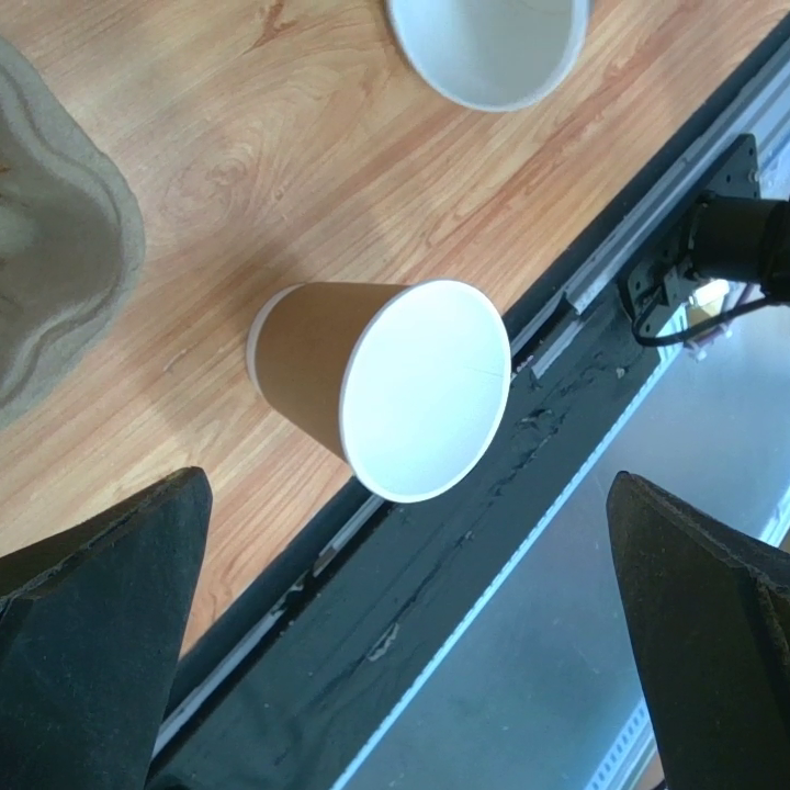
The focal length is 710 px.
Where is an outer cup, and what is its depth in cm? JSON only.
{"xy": [374, 358], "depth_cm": 25.2}
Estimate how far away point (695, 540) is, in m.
0.105
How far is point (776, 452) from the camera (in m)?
0.822
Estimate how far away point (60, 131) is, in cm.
20.5
